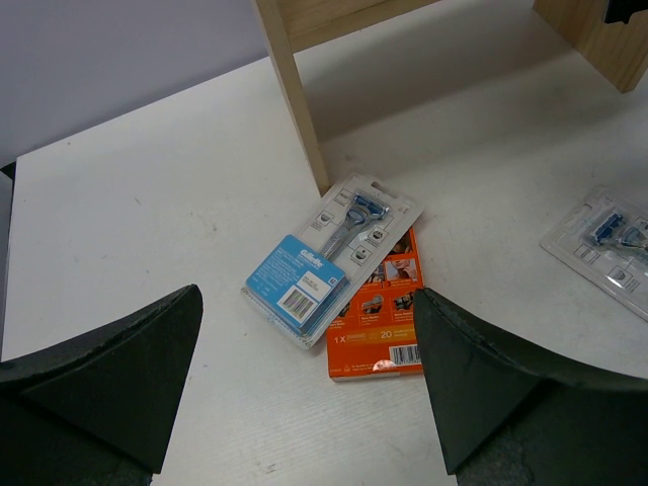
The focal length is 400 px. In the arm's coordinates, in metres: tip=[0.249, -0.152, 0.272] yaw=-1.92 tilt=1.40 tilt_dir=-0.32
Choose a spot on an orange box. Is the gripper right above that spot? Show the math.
Orange box: at (370, 338)
Spot straight below the gripper: (366, 400)
Error right in the picture ≈ 0.008 m
Error up in the picture ≈ 0.051 m
Picture right, in the arm's axes = (cos(yaw), sin(yaw)) = (cos(-1.92), sin(-1.92)) = (-0.342, -0.940)
Picture up, in the arm's axes = (-sin(yaw), cos(yaw)) = (0.940, -0.342)
Move = error right × picture right + error up × picture up = 0.008 × (-0.342, -0.940) + 0.051 × (0.940, -0.342) = (0.045, -0.025) m
New position = tip + move = (0.249, -0.152) + (0.045, -0.025) = (0.294, -0.177) m
Length of the move = √(0.045² + (-0.025)²) = 0.051 m
Lined up (within 0.02 m)? 0.051 ≥ 0.02, so no
